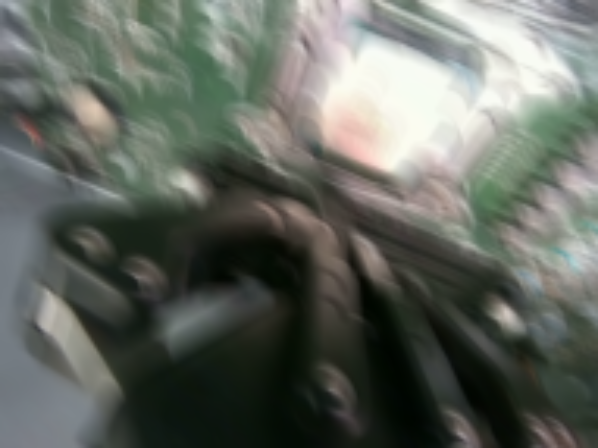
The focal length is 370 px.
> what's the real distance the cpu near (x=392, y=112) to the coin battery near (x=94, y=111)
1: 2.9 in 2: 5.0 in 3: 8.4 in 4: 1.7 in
2: 5.0 in
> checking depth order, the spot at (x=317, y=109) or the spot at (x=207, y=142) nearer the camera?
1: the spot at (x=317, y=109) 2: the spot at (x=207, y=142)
1: the spot at (x=317, y=109)
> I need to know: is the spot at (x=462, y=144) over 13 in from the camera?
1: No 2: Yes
1: No
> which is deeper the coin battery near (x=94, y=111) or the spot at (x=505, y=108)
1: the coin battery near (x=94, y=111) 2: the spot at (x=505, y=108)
1: the coin battery near (x=94, y=111)
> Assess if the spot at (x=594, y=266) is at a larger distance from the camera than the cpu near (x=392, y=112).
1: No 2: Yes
2: Yes
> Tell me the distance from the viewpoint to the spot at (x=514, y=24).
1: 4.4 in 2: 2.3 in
1: 4.4 in
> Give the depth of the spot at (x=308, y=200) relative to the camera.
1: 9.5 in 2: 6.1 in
2: 6.1 in
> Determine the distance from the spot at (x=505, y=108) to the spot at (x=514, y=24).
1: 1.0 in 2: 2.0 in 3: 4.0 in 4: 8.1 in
1: 1.0 in
